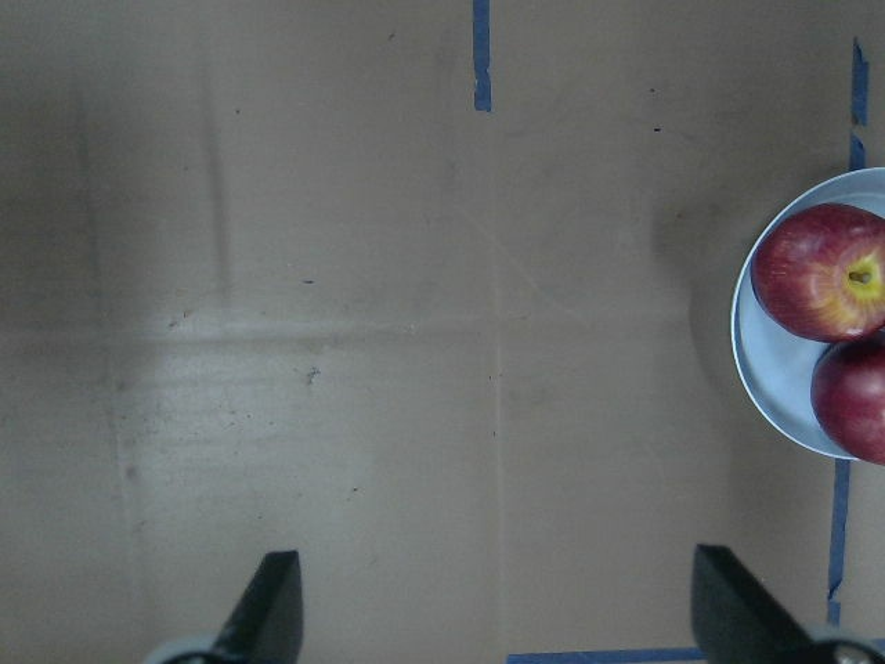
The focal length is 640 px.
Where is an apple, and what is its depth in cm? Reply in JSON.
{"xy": [819, 266], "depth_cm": 34.3}
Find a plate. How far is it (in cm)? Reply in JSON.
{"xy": [776, 360], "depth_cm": 41.5}
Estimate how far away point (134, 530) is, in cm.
43.2
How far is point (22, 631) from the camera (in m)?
0.442
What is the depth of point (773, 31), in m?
0.392
